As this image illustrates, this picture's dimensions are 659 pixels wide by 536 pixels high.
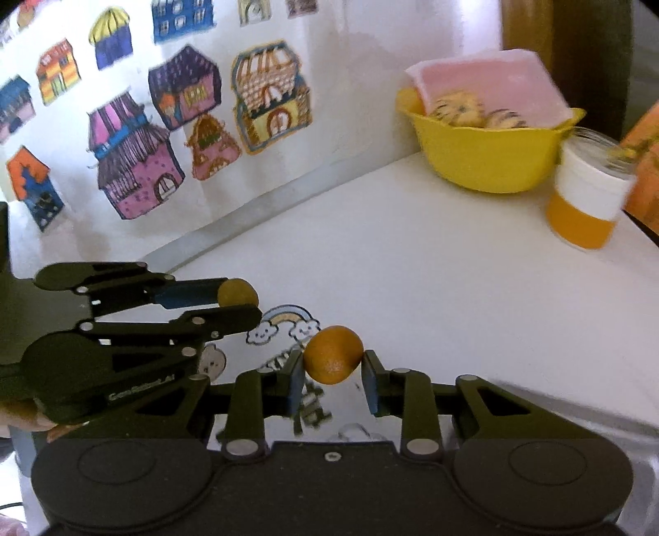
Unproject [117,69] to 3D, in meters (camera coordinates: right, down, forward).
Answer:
(-0.169, -0.168, 0.151)

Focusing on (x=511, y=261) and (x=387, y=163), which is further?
(x=387, y=163)

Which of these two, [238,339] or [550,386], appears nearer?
[550,386]

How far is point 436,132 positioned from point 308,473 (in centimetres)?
30.4

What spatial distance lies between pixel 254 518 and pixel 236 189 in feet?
0.958

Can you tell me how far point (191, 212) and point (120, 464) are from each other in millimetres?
266

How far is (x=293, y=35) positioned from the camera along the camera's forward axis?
0.734 ft

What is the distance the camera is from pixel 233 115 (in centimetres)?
23.9

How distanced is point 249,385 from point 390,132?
372 millimetres

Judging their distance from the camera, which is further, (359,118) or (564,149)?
(359,118)

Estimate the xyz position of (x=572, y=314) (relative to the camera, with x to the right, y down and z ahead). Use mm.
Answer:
(197, 25, 197)

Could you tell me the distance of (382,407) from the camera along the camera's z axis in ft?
0.321

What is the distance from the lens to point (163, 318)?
25.9 cm

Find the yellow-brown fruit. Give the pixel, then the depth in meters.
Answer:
[235,292], 0.197 meters

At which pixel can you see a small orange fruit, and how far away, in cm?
(332, 359), 13.7 cm

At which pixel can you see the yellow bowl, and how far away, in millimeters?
[486, 152], 247 millimeters

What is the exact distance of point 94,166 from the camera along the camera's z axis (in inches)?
7.56

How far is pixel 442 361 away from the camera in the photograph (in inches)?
7.75

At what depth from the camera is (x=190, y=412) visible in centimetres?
6.5

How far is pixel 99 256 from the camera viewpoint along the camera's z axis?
0.765 ft
